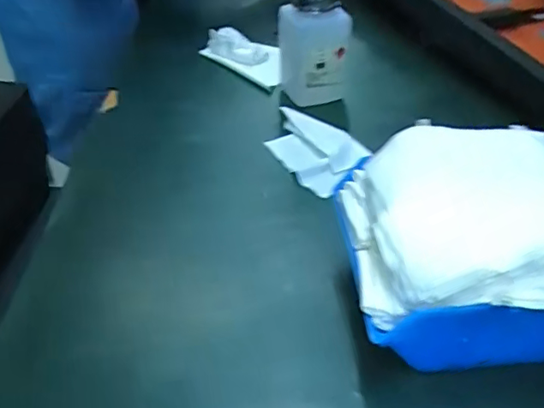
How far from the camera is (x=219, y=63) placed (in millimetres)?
606

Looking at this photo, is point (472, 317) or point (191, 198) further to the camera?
point (191, 198)

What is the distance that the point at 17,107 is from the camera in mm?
396

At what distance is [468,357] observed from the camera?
28.9 centimetres

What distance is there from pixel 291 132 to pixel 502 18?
25.9 centimetres

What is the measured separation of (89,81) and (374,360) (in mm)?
764

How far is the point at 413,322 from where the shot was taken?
25.5 cm

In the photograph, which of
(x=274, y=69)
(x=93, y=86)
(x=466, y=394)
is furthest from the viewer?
(x=93, y=86)

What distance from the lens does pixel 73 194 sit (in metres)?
0.426

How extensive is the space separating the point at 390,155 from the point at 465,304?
102 millimetres

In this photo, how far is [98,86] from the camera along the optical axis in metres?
0.901

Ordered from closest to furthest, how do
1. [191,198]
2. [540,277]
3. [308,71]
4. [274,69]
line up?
[540,277] < [191,198] < [308,71] < [274,69]

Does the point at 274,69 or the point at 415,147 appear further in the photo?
the point at 274,69

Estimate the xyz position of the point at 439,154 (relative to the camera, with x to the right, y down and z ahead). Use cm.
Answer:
(9.7, -2.9, 31.4)

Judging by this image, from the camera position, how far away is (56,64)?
38.86 inches

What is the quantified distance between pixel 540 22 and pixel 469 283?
0.418 meters

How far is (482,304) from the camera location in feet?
0.818

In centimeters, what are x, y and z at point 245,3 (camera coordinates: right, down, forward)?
(-3.4, -25.9, 70.4)

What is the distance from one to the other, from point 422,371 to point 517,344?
5.2cm

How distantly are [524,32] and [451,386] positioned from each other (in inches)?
15.48

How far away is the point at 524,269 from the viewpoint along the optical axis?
9.52 inches

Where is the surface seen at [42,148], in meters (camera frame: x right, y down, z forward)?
(-0.176, -0.042, 0.417)

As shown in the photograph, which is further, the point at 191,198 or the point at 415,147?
the point at 191,198
